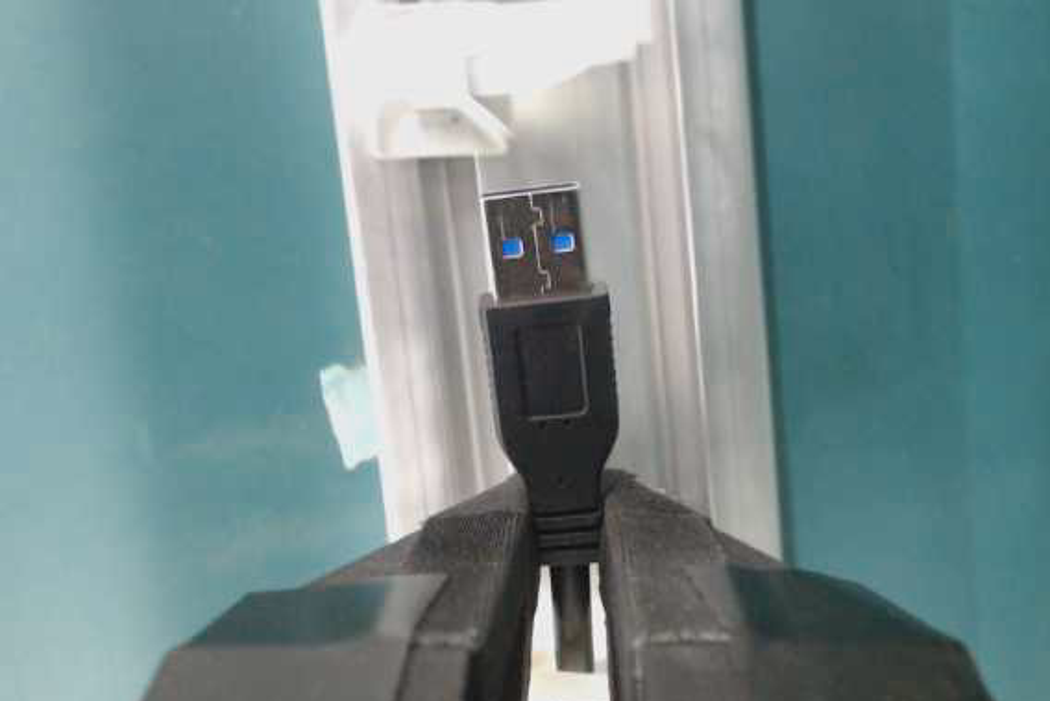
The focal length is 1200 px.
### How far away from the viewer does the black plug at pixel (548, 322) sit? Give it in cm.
The depth is 14.4 cm.

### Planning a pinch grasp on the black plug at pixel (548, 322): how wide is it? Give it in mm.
Approximately 15 mm.

